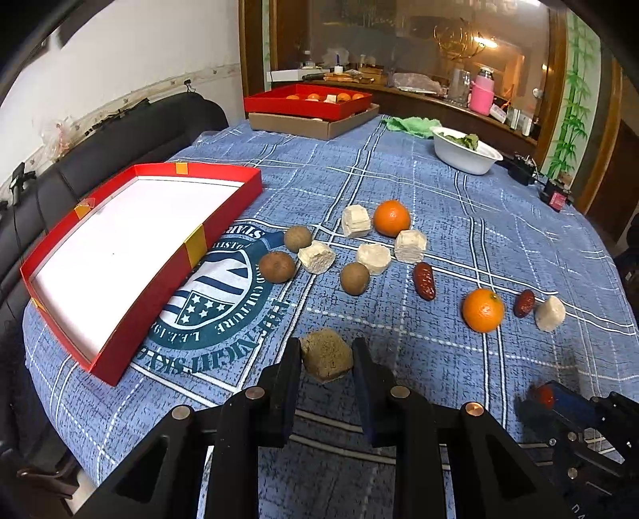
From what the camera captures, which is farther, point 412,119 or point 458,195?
point 412,119

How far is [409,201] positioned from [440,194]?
0.063m

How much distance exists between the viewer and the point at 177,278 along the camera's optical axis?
17.0 centimetres

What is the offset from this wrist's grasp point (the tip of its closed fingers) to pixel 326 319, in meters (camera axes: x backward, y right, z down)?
(-0.034, 0.003, -0.010)

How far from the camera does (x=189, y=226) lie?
8.74 inches

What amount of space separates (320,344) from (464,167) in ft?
1.333

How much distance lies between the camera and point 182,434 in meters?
0.054

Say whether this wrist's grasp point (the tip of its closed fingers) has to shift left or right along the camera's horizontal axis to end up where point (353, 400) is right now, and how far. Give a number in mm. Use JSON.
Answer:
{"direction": "right", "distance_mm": 18}

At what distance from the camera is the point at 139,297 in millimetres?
133

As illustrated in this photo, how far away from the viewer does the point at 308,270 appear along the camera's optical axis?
0.604 feet

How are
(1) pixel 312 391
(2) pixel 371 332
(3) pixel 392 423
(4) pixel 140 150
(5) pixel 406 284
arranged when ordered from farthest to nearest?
(4) pixel 140 150 → (5) pixel 406 284 → (2) pixel 371 332 → (1) pixel 312 391 → (3) pixel 392 423

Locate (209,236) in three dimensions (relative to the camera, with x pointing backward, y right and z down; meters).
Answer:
(-0.199, -0.098, -0.042)

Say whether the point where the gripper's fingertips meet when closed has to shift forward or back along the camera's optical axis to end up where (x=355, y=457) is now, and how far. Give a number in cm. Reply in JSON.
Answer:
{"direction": "back", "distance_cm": 2.6}

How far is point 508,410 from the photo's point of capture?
0.113m

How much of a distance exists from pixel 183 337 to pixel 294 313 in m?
0.082

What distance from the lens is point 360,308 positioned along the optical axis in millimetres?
171

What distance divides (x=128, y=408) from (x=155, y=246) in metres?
0.153

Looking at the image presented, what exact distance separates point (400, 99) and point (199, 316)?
36.00 inches

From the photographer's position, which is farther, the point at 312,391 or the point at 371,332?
the point at 371,332

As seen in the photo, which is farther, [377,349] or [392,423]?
[377,349]

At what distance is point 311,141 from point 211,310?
0.364 metres

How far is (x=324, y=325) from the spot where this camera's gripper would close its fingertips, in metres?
0.031

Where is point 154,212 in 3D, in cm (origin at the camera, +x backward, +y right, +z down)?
(-23.7, -20.0, -8.5)

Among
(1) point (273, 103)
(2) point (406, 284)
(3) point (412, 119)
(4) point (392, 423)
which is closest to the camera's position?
(4) point (392, 423)

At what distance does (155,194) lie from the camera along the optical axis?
0.268 metres

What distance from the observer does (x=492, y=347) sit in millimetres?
147

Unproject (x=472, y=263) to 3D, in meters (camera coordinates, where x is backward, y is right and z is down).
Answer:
(-0.204, 0.144, -0.019)
